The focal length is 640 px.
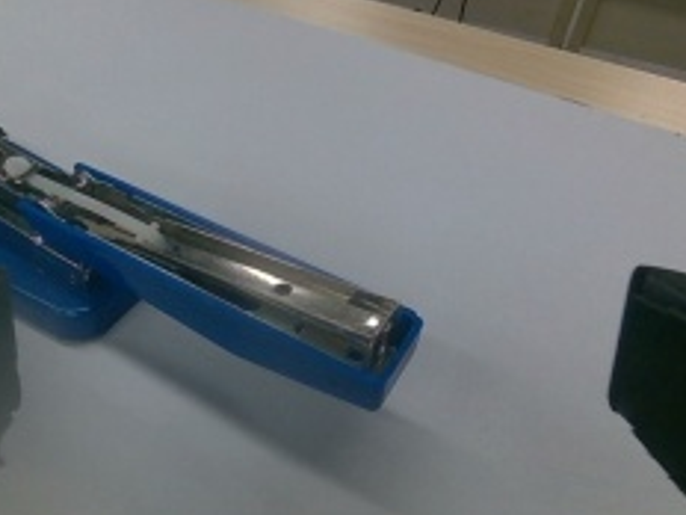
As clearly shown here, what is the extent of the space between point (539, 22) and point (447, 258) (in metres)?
1.289

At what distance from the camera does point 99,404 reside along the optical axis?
0.534ft

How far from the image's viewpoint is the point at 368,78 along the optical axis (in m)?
0.305

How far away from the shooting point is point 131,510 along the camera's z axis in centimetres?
14.5

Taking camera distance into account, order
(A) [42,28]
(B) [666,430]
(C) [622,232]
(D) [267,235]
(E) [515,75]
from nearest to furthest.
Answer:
(B) [666,430] → (D) [267,235] → (C) [622,232] → (A) [42,28] → (E) [515,75]

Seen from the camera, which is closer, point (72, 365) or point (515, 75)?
point (72, 365)

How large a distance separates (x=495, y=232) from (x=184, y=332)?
0.114 m

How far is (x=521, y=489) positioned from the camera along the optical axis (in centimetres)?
16.3

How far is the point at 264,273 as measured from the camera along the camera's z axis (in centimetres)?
15.4

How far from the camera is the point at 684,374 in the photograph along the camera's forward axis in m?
0.087

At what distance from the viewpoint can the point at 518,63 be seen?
37.8 cm

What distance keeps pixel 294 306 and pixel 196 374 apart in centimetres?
4.4

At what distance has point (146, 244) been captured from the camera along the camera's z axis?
16.3 centimetres

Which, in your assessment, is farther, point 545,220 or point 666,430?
point 545,220

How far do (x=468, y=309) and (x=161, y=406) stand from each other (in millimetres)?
98

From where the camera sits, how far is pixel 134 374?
0.560 feet

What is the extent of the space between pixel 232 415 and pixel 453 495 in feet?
0.190

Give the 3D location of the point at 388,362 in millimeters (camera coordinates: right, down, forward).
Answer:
(9, 23, 143)

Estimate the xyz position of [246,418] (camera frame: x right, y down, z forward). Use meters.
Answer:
(-0.026, 0.042, 0.166)

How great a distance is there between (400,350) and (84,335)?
0.297ft

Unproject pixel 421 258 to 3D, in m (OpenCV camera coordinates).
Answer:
(0.025, 0.000, 0.219)

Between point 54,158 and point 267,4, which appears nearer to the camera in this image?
point 54,158

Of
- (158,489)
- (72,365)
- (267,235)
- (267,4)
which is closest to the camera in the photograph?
(158,489)
